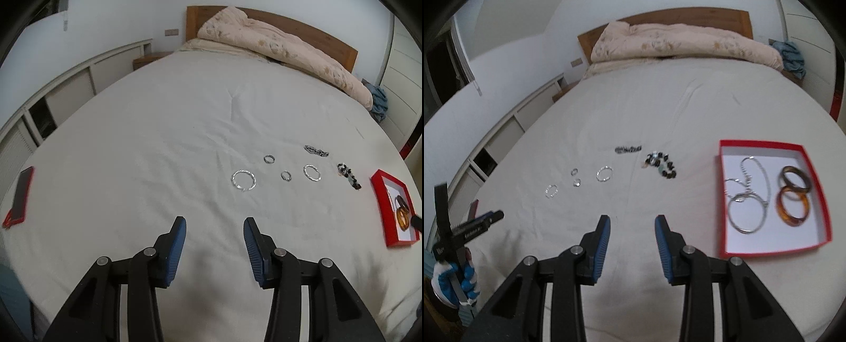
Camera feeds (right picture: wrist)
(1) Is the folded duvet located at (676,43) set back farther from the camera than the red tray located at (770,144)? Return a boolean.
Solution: True
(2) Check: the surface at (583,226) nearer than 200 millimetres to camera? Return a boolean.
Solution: False
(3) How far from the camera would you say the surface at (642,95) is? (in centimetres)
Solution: 58.8 centimetres
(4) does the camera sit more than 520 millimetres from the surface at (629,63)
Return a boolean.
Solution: True
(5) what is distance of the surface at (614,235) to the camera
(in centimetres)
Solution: 24.6 centimetres
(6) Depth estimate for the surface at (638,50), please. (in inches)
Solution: 39.2 inches
